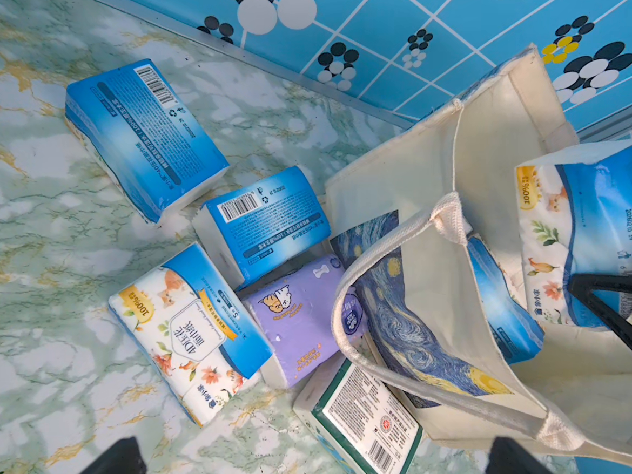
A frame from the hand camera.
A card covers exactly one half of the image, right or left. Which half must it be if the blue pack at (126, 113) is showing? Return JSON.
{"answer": "right"}
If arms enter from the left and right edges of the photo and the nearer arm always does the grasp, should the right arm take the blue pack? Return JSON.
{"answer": "no"}
